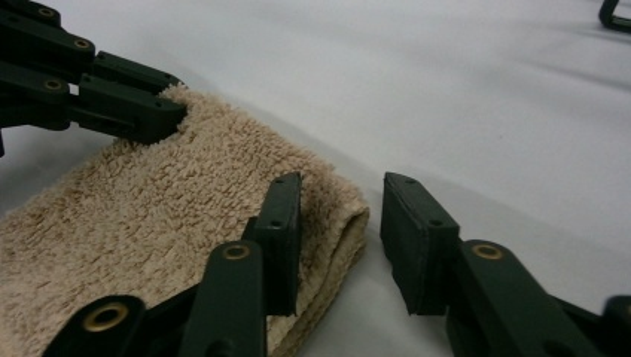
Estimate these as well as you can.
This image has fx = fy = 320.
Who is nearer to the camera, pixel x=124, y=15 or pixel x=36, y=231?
Pixel x=36, y=231
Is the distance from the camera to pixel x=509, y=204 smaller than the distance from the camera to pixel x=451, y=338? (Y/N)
N
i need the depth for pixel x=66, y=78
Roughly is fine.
5 inches
